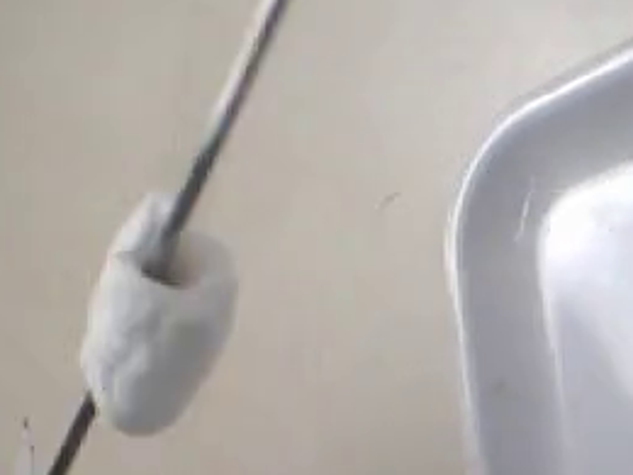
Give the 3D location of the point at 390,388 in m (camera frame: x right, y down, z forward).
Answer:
(0.018, 0.037, 0.296)

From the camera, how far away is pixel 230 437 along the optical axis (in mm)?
359

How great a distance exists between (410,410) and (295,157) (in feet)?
0.29

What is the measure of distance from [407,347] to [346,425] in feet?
0.10

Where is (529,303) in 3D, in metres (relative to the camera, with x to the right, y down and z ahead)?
(0.043, 0.014, 0.256)

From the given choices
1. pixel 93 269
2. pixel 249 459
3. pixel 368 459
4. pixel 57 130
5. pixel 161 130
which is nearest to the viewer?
pixel 368 459

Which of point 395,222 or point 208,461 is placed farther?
point 208,461

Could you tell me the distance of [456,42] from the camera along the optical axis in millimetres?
290

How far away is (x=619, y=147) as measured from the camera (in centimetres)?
24.3

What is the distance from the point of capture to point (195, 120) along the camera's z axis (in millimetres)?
400

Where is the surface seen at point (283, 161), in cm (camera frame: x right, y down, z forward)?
(-1.0, -2.2, 34.9)

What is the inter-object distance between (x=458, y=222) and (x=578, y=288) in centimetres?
3.1

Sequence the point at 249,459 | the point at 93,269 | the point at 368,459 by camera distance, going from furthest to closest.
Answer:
1. the point at 93,269
2. the point at 249,459
3. the point at 368,459

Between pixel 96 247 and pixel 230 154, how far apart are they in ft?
0.35

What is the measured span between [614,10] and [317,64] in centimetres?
10.7

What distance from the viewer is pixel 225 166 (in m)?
0.38

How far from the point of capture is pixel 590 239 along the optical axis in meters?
0.25

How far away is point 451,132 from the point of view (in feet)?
0.94

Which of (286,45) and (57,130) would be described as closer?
(286,45)

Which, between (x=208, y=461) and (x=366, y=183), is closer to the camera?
(x=366, y=183)

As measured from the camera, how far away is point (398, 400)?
11.52 inches

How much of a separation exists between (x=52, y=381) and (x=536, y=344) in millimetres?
284

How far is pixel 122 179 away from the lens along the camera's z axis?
449 mm
